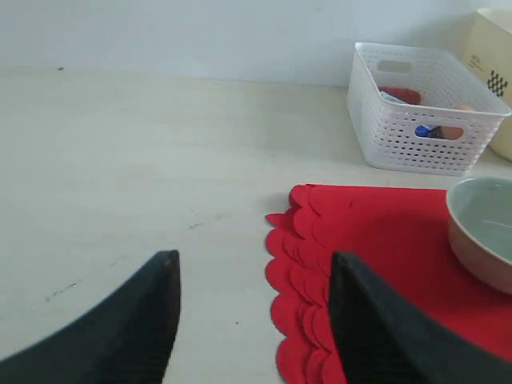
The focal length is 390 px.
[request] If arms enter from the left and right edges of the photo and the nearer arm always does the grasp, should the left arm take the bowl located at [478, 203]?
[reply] no
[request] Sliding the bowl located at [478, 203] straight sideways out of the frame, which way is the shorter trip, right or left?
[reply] right
